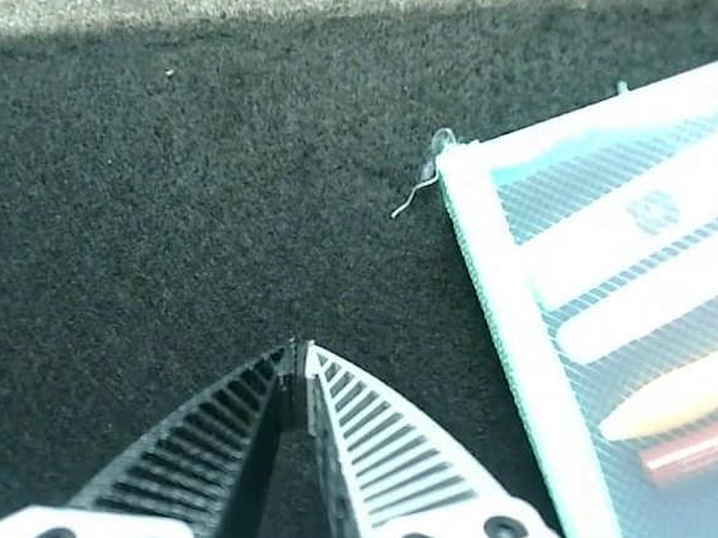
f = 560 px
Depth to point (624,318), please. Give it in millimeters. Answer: 134 millimeters
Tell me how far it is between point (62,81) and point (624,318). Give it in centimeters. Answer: 17.1 centimeters
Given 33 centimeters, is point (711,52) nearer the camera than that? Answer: yes
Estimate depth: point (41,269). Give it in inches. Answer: 6.3 inches
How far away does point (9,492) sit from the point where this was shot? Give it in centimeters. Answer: 15.2 centimeters
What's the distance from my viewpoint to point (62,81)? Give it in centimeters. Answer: 17.1 centimeters
